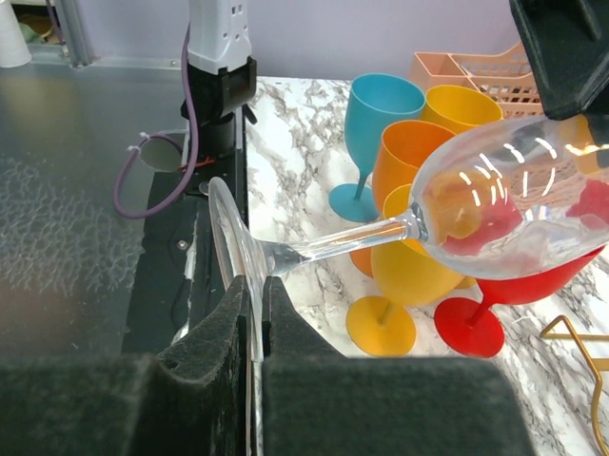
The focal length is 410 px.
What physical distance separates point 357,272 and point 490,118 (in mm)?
224

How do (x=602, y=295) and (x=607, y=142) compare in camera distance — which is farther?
(x=602, y=295)

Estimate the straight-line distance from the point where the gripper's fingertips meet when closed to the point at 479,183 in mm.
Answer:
92

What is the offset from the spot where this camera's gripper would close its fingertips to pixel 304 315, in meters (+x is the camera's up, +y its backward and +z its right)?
(-0.074, -0.293, 0.015)

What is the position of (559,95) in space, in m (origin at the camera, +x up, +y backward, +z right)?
(0.053, -0.172, 0.102)

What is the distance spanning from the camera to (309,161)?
625 mm

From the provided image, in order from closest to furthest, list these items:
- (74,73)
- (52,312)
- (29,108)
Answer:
(52,312) → (29,108) → (74,73)

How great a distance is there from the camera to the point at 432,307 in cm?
47.2

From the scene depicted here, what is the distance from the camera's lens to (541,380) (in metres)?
0.428

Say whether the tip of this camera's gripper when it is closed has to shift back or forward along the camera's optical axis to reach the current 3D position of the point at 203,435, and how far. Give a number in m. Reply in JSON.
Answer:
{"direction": "back", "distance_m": 0.095}

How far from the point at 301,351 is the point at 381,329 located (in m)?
0.377

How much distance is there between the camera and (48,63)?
726 mm

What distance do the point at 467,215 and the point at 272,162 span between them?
470mm

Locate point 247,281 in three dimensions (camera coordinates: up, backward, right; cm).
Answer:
(-1.7, -13.3, -1.9)

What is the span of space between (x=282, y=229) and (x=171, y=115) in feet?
0.973

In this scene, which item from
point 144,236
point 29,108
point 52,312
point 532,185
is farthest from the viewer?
point 29,108

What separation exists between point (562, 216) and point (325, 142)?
1.701ft

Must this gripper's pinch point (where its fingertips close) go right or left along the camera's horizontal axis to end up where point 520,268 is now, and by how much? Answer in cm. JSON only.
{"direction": "right", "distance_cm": 10.1}

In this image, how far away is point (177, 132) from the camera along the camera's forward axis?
0.629 m

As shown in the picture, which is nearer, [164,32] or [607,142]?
[607,142]

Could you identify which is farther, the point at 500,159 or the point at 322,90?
the point at 322,90

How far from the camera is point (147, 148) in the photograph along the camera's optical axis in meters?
0.595

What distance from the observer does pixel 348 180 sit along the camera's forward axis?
1.987 ft

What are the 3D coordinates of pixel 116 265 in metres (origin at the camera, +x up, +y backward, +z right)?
(-0.042, -0.449, -0.211)

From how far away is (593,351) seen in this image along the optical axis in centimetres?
46.0

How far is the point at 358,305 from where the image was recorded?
455mm

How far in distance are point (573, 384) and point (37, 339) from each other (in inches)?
20.97
